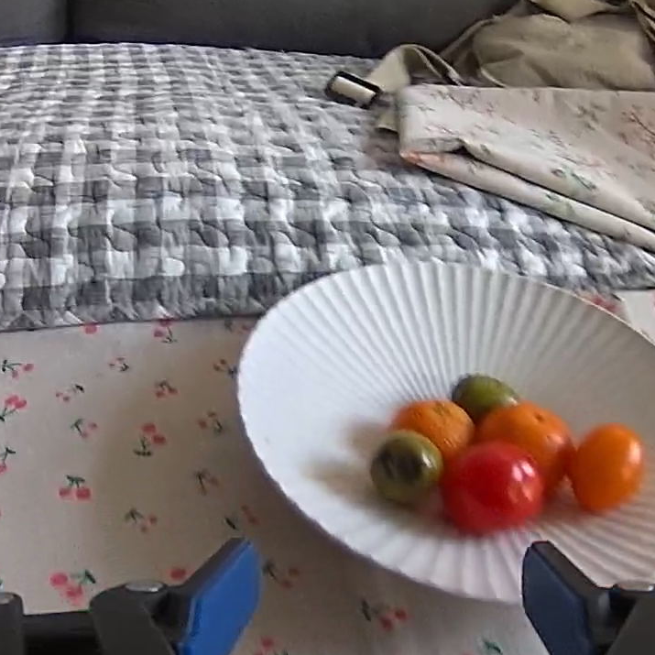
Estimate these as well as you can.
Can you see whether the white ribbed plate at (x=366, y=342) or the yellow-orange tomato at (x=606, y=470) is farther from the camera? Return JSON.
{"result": "white ribbed plate"}
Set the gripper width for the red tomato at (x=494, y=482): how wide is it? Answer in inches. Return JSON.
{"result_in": 1.5}
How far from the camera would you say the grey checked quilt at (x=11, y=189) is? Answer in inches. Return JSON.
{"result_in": 13.3}
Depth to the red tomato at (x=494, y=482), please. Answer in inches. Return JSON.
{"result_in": 9.5}
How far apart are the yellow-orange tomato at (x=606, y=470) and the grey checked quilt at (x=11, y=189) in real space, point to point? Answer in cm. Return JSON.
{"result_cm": 34.6}
